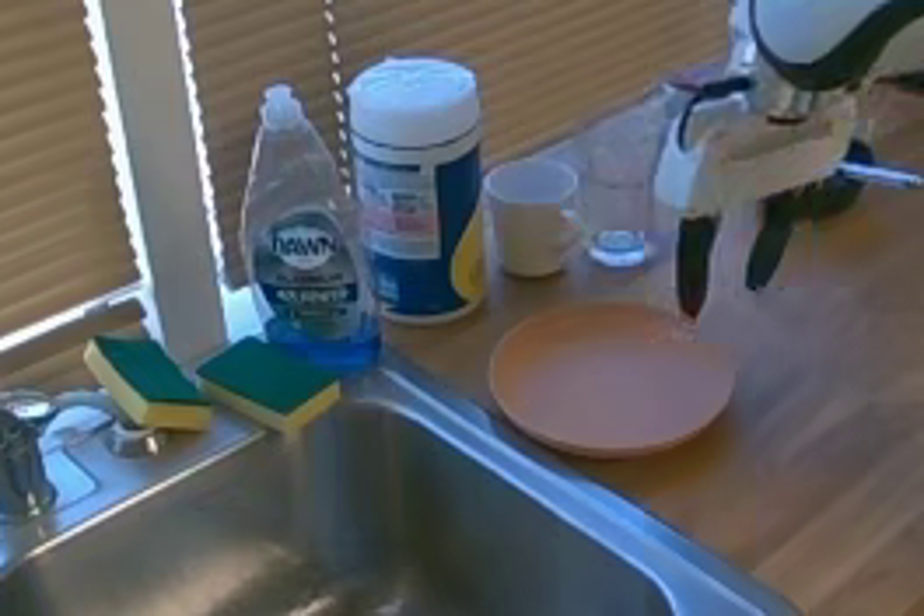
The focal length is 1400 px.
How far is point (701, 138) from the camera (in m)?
0.967
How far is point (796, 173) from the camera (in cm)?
106.7
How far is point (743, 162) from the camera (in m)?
1.008
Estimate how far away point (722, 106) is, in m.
0.985
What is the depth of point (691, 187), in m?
0.976
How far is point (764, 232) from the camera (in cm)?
111.3
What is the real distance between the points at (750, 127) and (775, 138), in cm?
4.2
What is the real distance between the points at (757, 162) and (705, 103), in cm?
7.7
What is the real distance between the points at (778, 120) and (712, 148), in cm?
6.8
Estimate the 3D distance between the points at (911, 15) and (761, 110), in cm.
20.1
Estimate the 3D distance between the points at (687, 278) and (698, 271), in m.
0.014
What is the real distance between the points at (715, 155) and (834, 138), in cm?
15.3
